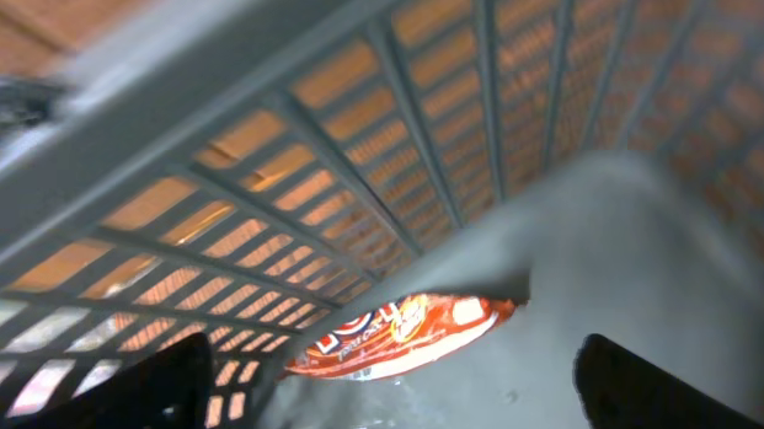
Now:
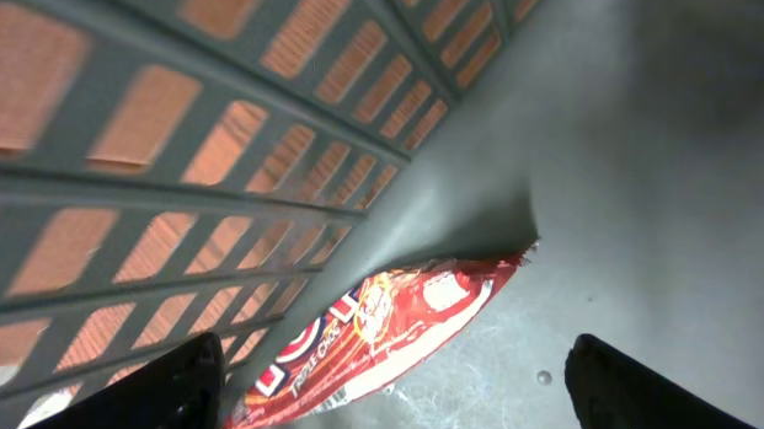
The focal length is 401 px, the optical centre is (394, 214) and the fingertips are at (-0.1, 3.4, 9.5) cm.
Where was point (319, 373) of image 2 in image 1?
[359, 350]
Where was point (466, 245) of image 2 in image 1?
[481, 292]
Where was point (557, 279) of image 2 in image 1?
[535, 330]
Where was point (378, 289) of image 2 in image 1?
[416, 304]
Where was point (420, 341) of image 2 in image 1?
[437, 344]
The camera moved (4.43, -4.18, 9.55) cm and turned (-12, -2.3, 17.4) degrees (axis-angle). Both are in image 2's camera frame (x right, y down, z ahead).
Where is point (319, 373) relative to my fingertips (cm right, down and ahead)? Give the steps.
Same point in image 1: (359, 350)
Lens distortion: small
Without the rotation = (359, 350) rotated by (12, 2.3, -17.4) degrees = (404, 264)
Parallax in y = 264 - 373 = -109 px
Pixels from centre = 264 - 214 = 50 px
Depth = (focal length · move down - pixels from centre · move ahead) / parallax = (401 · (-4.18) - 50 · 9.55) / (-109) = (-1676.18 - 477.5) / (-109) = -2153.68 / (-109) = 19.8 cm
Right of the camera = (x - centre x) · depth / focal length = (319 - 394) · 19.8 / 401 = -3.7 cm
Down from the camera = (y - centre y) · depth / focal length = (373 - 214) · 19.8 / 401 = 7.9 cm
Offset = (right, down, depth) - fingertips = (-3.7, 7.9, 19.8) - (-0.1, 3.4, 9.5) = (-3.6, 4.5, 10.3) cm
Would closing now pinch that exact spot? no
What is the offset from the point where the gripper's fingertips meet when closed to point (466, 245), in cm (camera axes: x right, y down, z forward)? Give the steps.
Same point in image 1: (481, 292)
Lens distortion: small
Without the rotation = (481, 292) rotated by (12, 2.3, -17.4) degrees = (503, 177)
Parallax in y = 177 - 245 = -68 px
Pixels from centre = 177 - 214 = -37 px
Depth = (focal length · move down - pixels from centre · move ahead) / parallax = (401 · (-4.18) - (-37) · 9.55) / (-68) = (-1676.18 - (-353.35)) / (-68) = -1322.83 / (-68) = 19.5 cm
Right of the camera = (x - centre x) · depth / focal length = (466 - 394) · 19.5 / 401 = 3.5 cm
Down from the camera = (y - centre y) · depth / focal length = (245 - 214) · 19.5 / 401 = 1.5 cm
Offset = (right, down, depth) - fingertips = (3.5, 1.5, 19.5) - (-0.1, 3.4, 9.5) = (3.6, -1.9, 10.0) cm
Would closing now pinch that exact spot? no
